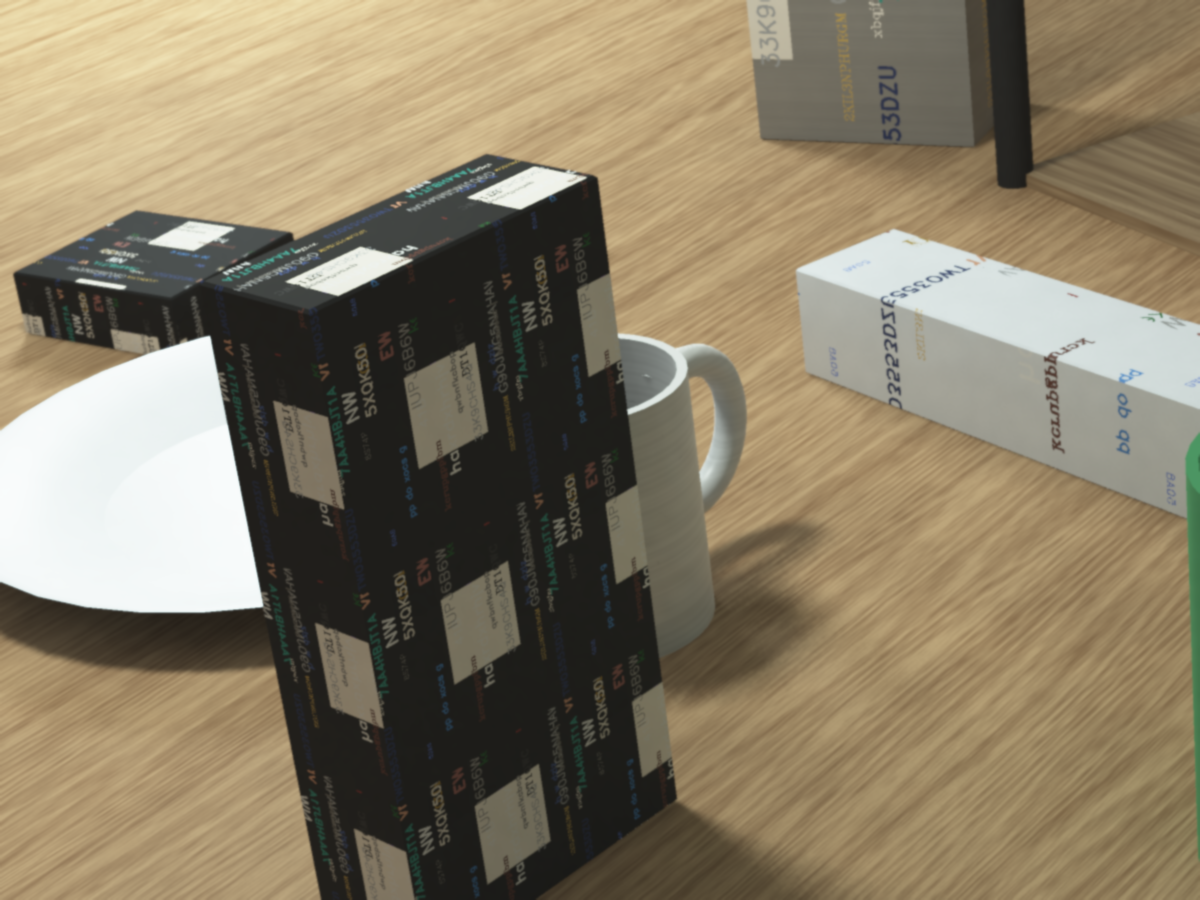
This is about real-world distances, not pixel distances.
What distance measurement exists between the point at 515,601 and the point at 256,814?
0.127 m

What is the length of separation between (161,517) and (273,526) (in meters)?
0.286

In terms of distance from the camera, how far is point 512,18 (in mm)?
1413

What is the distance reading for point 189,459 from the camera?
3.105ft

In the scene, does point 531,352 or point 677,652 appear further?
point 677,652

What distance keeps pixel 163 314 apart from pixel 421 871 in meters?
0.430

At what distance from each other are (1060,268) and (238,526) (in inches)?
13.04

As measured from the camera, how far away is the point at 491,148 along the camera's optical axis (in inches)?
48.27

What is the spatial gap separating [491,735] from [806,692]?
0.436ft

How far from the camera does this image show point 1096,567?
806 mm

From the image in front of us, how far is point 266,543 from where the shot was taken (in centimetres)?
63.4

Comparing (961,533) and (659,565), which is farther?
(961,533)

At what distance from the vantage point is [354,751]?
25.32 inches

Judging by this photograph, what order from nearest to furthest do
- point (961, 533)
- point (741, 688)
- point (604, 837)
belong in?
1. point (604, 837)
2. point (741, 688)
3. point (961, 533)

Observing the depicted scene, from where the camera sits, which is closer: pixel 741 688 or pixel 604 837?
pixel 604 837

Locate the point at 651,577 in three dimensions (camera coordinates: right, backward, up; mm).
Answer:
(15, -778, -37)

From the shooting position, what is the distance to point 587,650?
67.8 centimetres

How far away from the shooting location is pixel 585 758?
0.687m

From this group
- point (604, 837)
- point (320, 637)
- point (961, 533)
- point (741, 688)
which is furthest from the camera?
point (961, 533)

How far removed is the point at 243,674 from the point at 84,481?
0.495 ft

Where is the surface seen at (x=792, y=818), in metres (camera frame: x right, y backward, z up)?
(0.050, -0.705, -0.096)

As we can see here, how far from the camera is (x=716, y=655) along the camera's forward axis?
2.579ft

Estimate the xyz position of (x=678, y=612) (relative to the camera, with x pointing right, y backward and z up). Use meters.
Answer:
(0.023, -0.788, -0.047)
